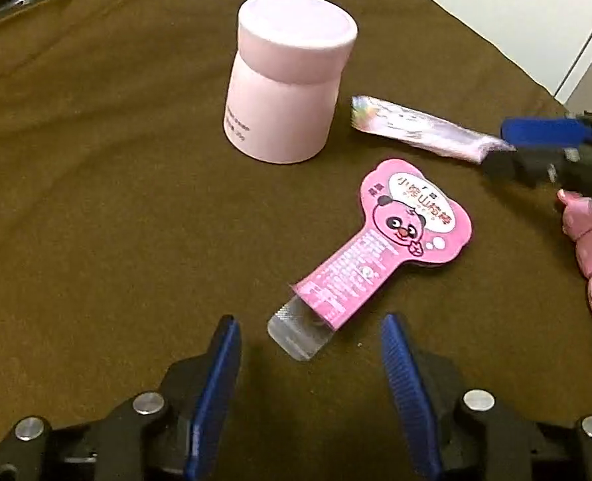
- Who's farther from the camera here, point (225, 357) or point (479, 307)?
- point (479, 307)
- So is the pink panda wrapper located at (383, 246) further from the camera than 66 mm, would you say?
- yes
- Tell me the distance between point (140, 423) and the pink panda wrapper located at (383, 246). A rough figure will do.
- 110 mm
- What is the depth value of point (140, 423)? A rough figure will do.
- 69 mm
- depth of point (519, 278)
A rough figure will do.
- 173 mm
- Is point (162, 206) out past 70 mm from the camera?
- yes
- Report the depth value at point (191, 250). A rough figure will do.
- 156 mm
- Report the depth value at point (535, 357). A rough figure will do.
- 152 mm
